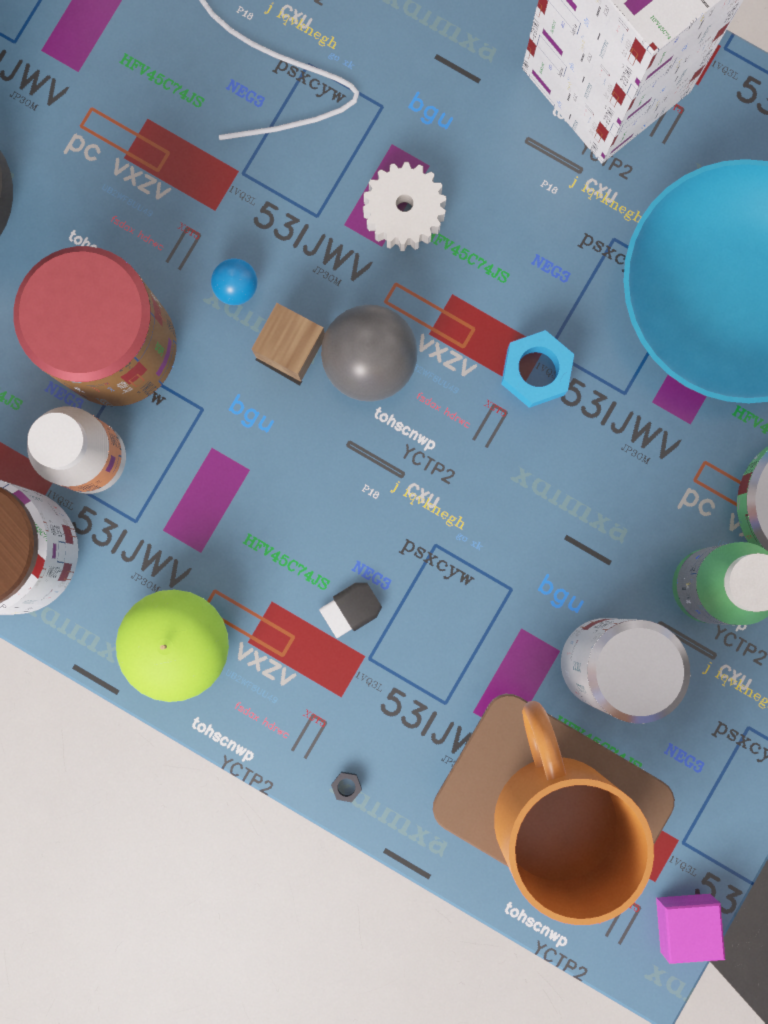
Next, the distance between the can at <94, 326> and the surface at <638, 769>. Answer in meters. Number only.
0.382
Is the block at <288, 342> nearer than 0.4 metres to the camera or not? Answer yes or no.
No.
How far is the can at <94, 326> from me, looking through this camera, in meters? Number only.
0.829
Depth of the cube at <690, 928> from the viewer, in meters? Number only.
0.884
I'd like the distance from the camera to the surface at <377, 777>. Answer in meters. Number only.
0.922
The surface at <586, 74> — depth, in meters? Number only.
0.858
